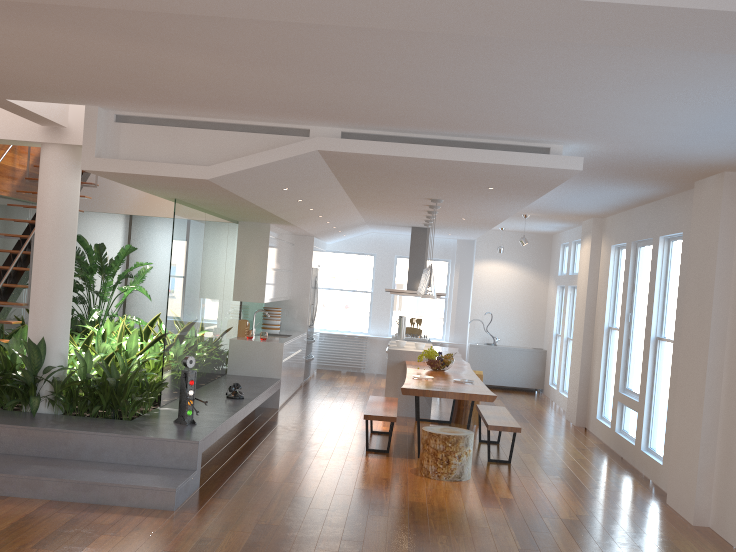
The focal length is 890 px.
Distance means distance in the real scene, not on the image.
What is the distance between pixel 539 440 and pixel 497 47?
7008 mm

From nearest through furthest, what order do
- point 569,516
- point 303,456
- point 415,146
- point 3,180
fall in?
1. point 415,146
2. point 569,516
3. point 303,456
4. point 3,180

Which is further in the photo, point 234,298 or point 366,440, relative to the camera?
point 234,298

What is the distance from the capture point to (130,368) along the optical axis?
7.31 m

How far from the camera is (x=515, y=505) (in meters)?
6.89

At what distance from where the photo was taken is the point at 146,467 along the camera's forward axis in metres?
6.57

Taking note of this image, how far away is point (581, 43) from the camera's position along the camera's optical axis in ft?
12.0

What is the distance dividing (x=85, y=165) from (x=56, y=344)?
1.90m

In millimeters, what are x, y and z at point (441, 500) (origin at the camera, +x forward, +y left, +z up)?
(6869, -575, -1754)

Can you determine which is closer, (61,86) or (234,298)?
(61,86)

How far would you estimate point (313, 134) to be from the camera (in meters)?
6.21

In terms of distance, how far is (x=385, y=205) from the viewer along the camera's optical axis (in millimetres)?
10022

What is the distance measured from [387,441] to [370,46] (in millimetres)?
5951

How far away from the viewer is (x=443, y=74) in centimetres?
439

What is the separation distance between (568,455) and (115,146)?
563cm

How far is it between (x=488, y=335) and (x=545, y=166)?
9.55m

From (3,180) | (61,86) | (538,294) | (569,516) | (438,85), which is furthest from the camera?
(538,294)

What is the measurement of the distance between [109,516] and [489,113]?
3.52m

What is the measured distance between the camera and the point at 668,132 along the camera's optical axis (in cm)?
537

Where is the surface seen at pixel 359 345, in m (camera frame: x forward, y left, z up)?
(15.98, 0.15, -1.26)

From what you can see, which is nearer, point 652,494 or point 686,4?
point 686,4

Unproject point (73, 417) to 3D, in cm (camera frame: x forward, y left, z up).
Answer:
(719, 238, -115)

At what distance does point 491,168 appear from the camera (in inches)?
247
